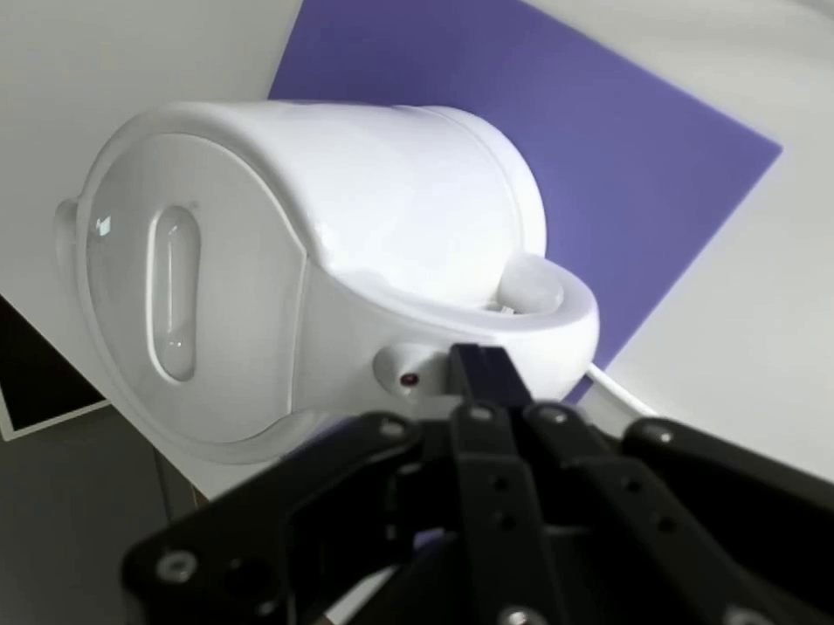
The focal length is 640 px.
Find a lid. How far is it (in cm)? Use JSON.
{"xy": [239, 289], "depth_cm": 20.1}
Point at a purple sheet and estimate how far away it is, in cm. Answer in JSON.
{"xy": [616, 149], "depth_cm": 30.1}
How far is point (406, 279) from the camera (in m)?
0.219
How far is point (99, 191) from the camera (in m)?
0.229
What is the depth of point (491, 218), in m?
0.281
